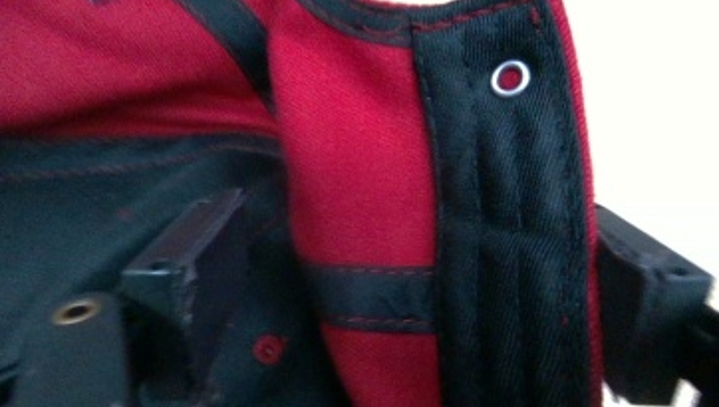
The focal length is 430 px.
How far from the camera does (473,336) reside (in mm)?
101

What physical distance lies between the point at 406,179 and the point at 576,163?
3.6 cm

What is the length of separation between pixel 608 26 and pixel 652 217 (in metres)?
0.12

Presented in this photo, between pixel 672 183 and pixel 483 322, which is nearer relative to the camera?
pixel 483 322

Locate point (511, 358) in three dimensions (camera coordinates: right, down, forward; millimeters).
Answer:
(34, 35, 98)

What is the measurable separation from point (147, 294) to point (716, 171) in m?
0.23

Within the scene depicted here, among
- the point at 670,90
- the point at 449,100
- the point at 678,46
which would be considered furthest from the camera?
the point at 678,46

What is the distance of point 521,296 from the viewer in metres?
0.10

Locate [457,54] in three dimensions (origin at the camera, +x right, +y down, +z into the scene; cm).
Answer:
(2.2, -3.3, 9.5)

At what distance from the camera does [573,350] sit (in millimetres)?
76

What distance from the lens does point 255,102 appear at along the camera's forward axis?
0.513ft

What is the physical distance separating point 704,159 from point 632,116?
36 mm

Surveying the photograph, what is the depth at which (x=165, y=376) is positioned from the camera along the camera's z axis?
7.1 centimetres

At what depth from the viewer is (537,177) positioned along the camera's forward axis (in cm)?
9.2

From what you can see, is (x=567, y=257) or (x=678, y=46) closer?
(x=567, y=257)

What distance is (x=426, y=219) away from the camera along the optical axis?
85 mm

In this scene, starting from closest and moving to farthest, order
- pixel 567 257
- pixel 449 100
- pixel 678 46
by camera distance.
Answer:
pixel 567 257 → pixel 449 100 → pixel 678 46

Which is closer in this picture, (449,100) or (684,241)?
(449,100)

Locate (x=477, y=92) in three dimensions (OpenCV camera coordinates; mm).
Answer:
(26, -25, 95)

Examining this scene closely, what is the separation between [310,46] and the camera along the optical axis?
8.8cm

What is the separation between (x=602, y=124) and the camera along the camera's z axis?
0.20 meters

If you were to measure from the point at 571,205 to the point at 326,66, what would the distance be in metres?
0.06

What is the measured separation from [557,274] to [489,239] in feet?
0.08
